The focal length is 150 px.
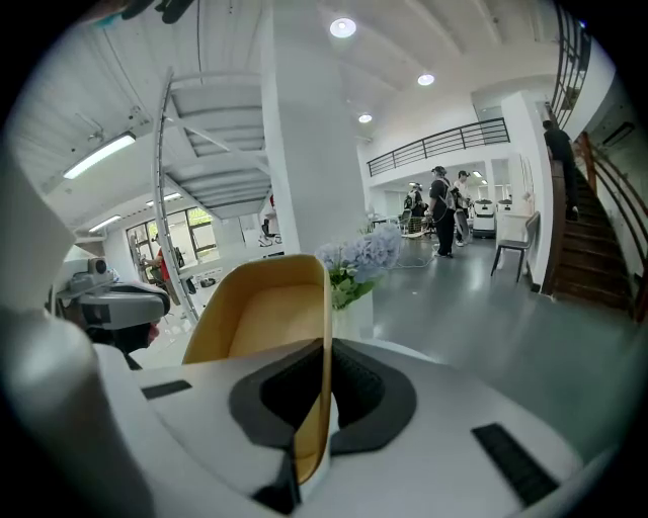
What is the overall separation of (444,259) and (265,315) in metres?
2.877

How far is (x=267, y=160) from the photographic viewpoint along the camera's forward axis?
525 mm

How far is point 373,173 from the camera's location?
593.6 centimetres

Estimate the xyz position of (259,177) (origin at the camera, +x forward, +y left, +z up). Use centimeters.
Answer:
(84.5, 40.9, 53.4)

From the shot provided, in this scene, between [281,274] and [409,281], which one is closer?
[281,274]

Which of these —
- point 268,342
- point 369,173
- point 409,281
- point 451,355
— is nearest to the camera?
point 268,342

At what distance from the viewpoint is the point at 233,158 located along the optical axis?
51.0 cm

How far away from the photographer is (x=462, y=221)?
2.198 meters

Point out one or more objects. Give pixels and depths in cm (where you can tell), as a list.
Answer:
- staircase (596,243)
- white column (303,152): 36.4 cm

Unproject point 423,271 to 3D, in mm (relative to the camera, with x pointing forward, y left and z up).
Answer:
(1932, -1388, -127)

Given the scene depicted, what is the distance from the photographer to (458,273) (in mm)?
1666

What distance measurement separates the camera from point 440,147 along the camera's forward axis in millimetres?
3408

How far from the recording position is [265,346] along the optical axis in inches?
5.51

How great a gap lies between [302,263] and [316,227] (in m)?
0.287

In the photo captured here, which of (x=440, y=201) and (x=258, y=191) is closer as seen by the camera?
(x=258, y=191)

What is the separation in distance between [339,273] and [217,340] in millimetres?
170

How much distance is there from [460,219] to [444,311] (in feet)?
6.952

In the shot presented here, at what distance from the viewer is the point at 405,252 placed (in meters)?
2.795
